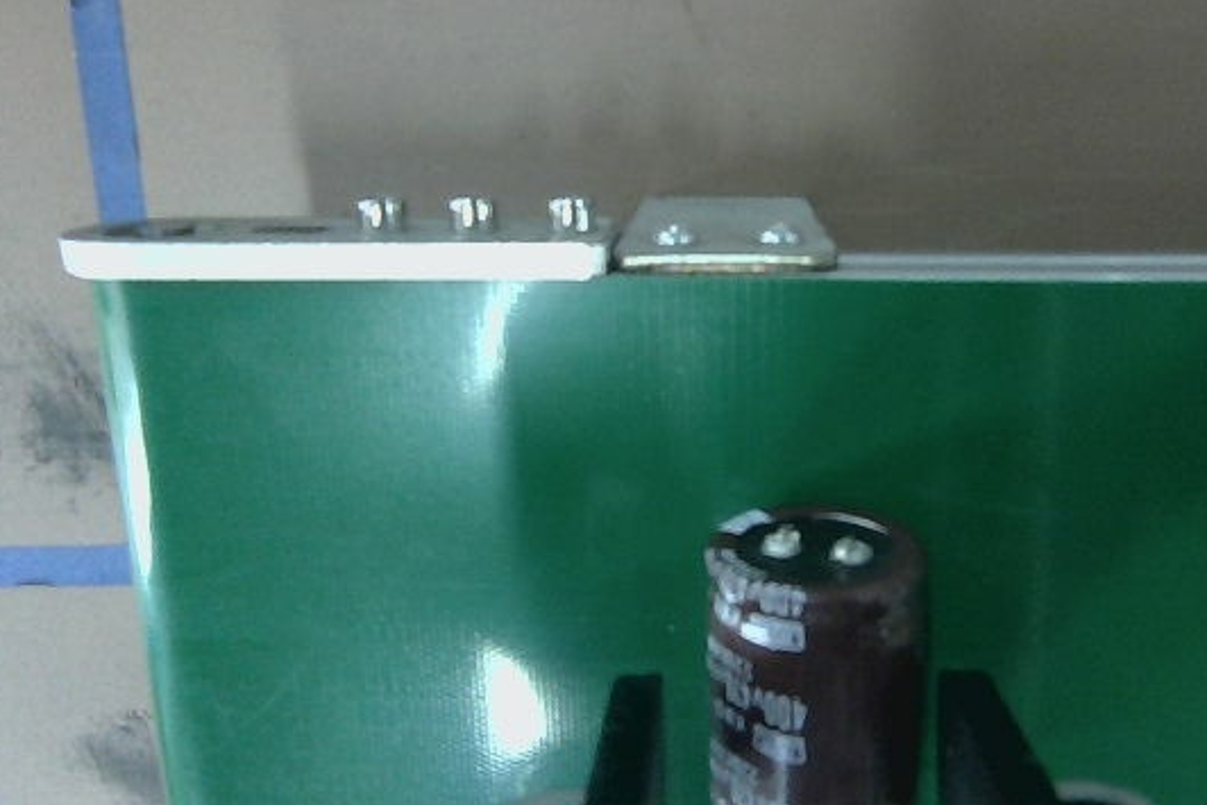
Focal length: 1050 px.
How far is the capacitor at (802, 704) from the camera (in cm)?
14.8
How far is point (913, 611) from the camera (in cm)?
14.1
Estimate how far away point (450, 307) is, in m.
0.157
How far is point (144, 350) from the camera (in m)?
0.158
